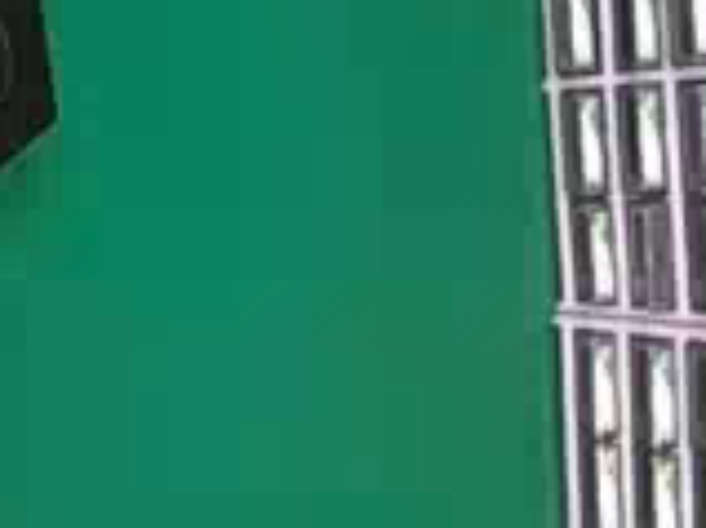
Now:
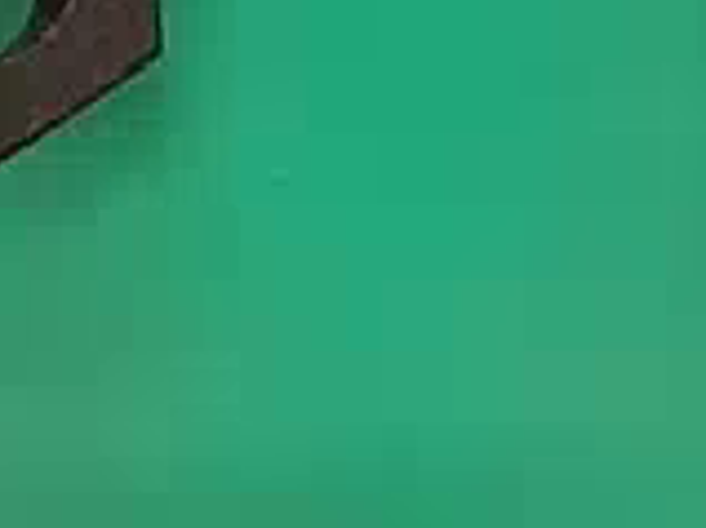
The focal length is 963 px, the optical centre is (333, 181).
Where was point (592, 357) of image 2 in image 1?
[315, 303]
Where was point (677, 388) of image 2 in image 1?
[370, 320]
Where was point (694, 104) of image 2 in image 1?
[363, 126]
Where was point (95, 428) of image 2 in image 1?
out of view
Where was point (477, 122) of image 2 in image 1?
[227, 147]
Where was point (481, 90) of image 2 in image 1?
[228, 126]
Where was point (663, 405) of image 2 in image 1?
[363, 333]
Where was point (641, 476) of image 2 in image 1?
[354, 383]
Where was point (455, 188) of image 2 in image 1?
[217, 193]
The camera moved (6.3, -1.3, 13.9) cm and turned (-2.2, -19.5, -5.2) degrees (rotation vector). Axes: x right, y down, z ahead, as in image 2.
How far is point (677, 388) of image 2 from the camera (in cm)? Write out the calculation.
Same point in image 1: (370, 320)
Lens distortion: small
Without the rotation = (370, 320) rotated by (2.2, 19.5, 5.2) degrees = (702, 309)
Shift in y = 309 − 388 = -79 px
Pixels from centre = 309 − 181 = 128 px
Depth = (focal length × move down − pixels from centre × move ahead) ÷ shift = (963 × (-1.3) − 128 × 13.9) ÷ (-79) = (-1251.9 − 1779.2) ÷ (-79) = -3031.1 ÷ (-79) = 38.4 cm
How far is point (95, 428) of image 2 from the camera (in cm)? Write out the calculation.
Same point in image 1: out of view, so can't triangulate
Estimated depth ≈ 26.9 cm
